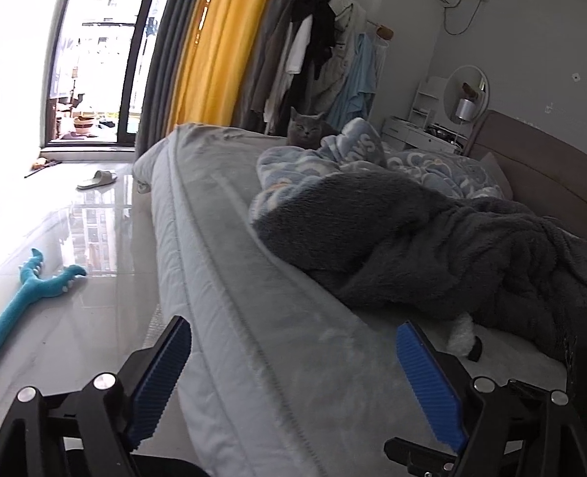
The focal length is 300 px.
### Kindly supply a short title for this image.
Bedroom with Rumpled Bedding

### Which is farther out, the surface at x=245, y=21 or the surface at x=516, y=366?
the surface at x=245, y=21

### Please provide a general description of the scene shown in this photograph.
The photograph shows a bedroom with a large bed covered in grey bedding, on which a dark, fluffy blanket and a patterned cover lie in a heap, with a grey cat behind them. Clothes hang near a yellow curtain in the background, and a round mirror stands to the right. A glossy floor with a blue object on it extends along the left side towards a bright glass door.

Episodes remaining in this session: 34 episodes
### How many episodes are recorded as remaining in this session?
There are 34 episodes remaining in this session.

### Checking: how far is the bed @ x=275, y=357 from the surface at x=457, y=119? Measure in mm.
about 2480 mm

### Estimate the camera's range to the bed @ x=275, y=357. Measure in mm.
about 267 mm

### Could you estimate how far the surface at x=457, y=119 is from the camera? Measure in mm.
about 2049 mm

